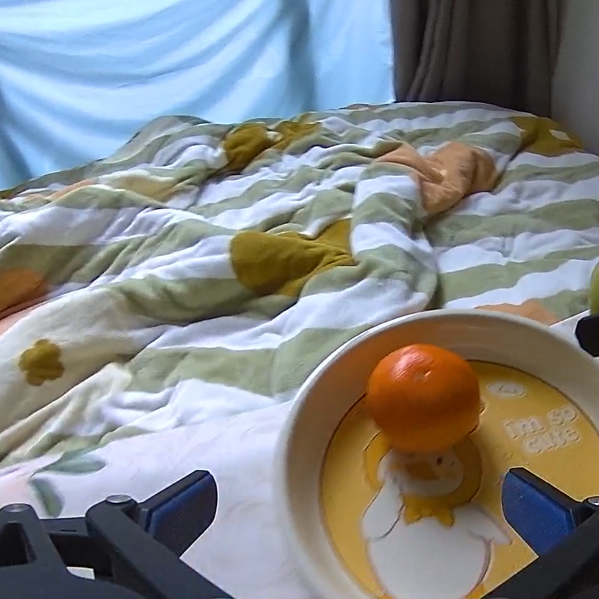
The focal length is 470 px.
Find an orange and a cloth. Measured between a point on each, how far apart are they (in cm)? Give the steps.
Orange: pixel (423, 399), depth ≈ 22.2 cm
Cloth: pixel (230, 24), depth ≈ 98.6 cm
Gap in the image plane ≈ 101.3 cm
Depth gap = 98.6 - 22.2 = 76.4 cm
Total distance = √(gap in the image plane² + depth gap²) = √(101.3² + 76.4²) = 126.9 cm
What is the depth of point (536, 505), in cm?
11.5
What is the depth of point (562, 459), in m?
0.24
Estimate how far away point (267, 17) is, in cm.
100.2
